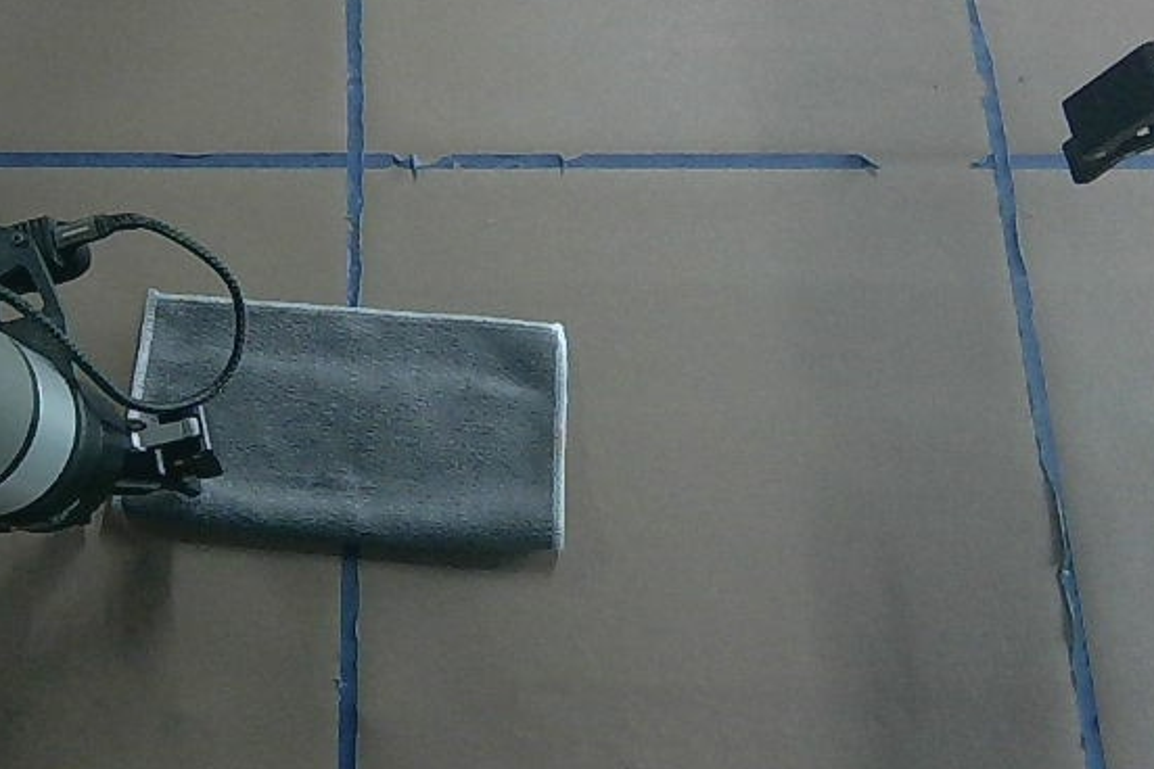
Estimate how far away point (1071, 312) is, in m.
0.862
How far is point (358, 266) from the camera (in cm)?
87.0
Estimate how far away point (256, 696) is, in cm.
78.4
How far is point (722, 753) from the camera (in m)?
0.778
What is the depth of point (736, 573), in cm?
81.3
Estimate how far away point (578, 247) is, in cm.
88.0
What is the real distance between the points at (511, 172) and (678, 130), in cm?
10.8
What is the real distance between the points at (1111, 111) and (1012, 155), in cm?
29.2
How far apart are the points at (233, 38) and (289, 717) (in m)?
0.423
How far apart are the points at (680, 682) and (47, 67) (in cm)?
53.4
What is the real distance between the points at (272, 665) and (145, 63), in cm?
38.7
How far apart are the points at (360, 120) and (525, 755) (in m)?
0.390
